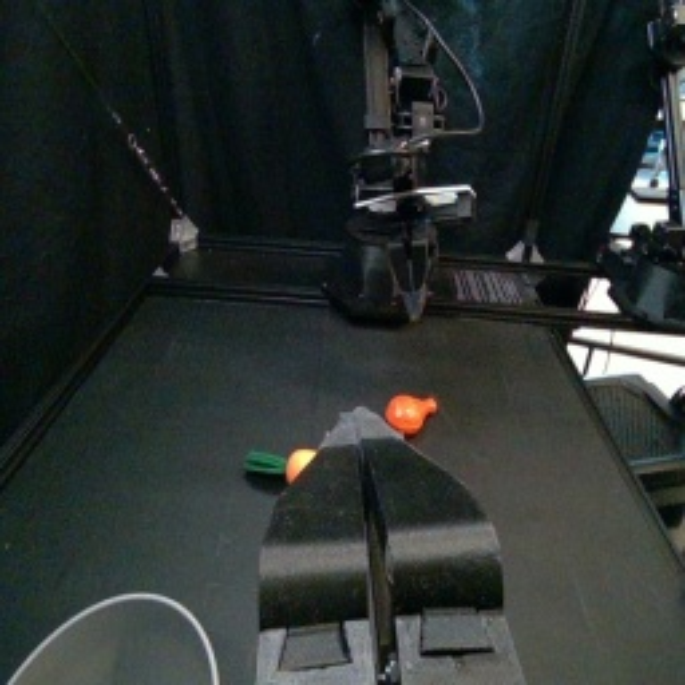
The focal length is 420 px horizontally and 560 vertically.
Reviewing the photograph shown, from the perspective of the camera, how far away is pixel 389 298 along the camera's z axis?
0.80 m
